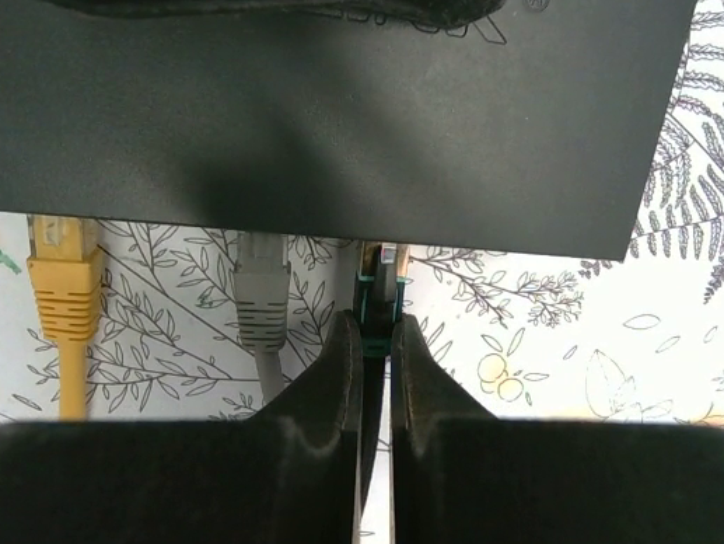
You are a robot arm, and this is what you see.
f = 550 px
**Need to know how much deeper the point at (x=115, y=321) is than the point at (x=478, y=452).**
0.112 metres.

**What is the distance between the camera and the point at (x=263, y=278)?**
0.135 metres.

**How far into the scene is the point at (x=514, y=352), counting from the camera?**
0.164 metres.

